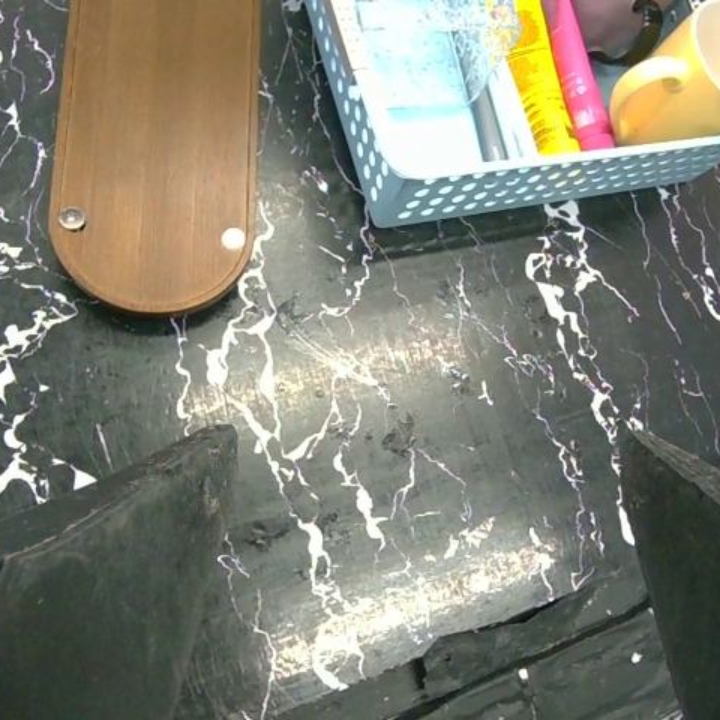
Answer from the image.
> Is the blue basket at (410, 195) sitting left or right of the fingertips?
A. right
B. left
B
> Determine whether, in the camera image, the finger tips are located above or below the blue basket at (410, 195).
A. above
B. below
B
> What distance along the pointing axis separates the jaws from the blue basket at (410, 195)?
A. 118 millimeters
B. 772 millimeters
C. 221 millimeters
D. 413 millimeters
C
